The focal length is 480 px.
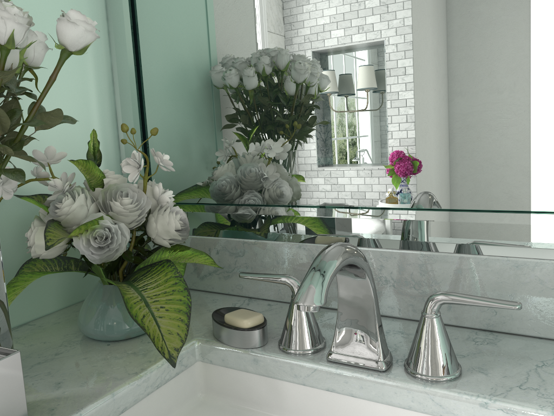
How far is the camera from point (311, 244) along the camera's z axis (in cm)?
98

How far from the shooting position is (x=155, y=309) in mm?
790

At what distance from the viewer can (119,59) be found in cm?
118

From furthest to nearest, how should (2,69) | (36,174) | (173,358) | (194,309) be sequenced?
(194,309), (36,174), (173,358), (2,69)

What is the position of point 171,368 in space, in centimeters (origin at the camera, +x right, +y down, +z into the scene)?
(-18, 31, 81)

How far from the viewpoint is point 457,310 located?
0.85 m

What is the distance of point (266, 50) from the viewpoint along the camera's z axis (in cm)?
99

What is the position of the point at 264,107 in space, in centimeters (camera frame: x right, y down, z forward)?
(-3, -17, 101)

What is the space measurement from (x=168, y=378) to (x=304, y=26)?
695 mm

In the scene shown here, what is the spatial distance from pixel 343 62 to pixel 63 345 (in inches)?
29.3

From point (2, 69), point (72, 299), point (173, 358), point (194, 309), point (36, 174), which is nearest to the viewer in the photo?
point (2, 69)

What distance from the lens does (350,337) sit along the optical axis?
0.75m

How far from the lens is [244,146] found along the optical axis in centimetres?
105

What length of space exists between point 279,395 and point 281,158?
18.0 inches

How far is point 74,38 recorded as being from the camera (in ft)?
2.31

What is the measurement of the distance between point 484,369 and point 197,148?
734 millimetres

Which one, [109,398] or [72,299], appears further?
[72,299]

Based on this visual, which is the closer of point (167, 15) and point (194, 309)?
point (194, 309)

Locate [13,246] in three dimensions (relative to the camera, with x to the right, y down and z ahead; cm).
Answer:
(-54, 12, 98)

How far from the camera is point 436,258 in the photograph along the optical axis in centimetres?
86

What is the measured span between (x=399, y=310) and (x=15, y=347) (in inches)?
28.3

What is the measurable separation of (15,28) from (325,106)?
0.54 m

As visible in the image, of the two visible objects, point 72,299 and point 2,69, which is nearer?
point 2,69
